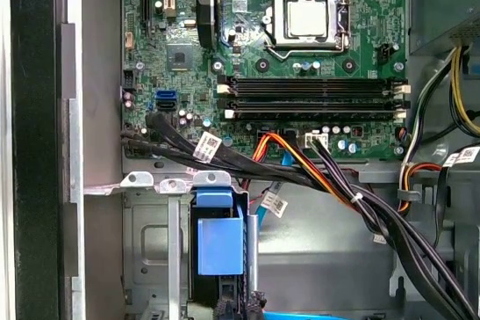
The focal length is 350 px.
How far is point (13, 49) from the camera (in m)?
0.140
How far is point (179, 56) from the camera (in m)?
0.295
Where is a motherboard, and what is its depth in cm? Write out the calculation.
Location: (245, 52)
Opposite edges: (123, 62), (405, 62)
Size in the image = 405 - 123 = 282 px
True size ~ 24.4 cm
Depth = focal length * true size / size in the image = 350 * 24.4 / 282 = 30.3 cm
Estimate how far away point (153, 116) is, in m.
0.257
